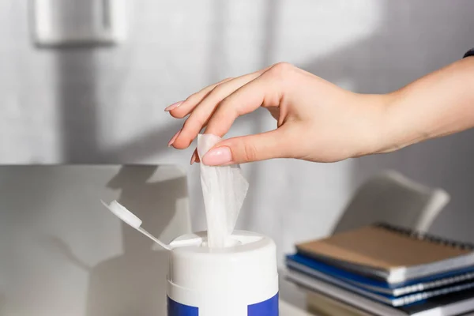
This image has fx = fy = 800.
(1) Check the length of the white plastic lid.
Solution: 8.1 cm
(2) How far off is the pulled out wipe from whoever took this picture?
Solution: 65.4 cm
